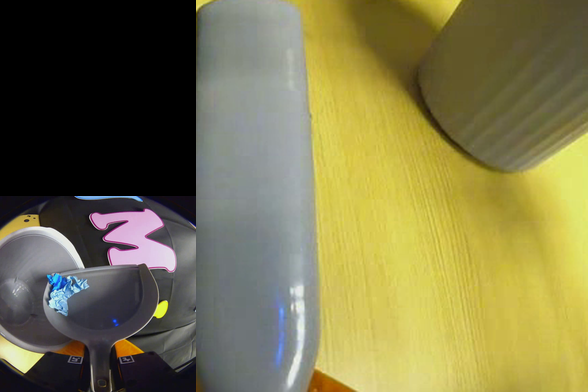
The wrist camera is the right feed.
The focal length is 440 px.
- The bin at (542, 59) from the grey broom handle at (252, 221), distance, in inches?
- 11.8 in
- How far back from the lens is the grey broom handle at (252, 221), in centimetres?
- 10.1 cm
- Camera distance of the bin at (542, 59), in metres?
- 0.320 m
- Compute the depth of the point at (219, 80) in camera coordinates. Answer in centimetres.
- 10.8 cm
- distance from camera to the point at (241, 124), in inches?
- 4.2 in
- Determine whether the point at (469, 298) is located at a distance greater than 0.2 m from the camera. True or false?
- true
